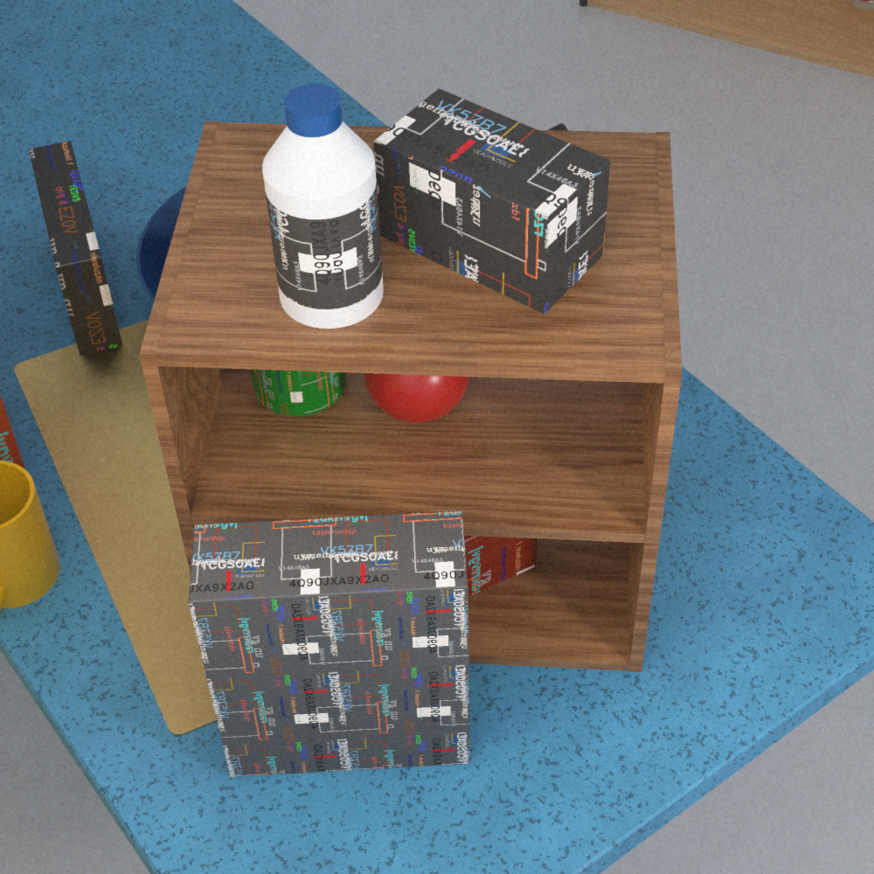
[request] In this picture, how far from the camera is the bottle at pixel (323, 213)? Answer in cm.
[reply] 82.8
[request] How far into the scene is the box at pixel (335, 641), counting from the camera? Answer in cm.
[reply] 92.2
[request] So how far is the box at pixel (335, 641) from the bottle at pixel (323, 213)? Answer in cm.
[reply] 26.0
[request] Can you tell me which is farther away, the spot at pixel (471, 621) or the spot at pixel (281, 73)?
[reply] spot at pixel (281, 73)
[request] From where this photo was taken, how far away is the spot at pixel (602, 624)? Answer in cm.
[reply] 109.9
